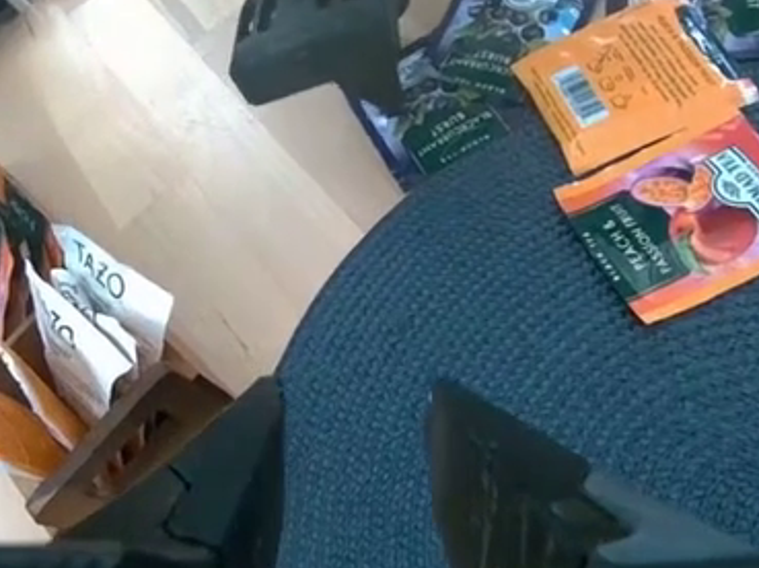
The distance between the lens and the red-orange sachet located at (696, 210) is 24.8 cm.
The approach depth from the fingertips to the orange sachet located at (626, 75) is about 19.8 cm.
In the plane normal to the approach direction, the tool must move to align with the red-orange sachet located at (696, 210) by 13.7 cm to the right and 0.1 cm up.
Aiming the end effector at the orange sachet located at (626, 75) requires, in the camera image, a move up.
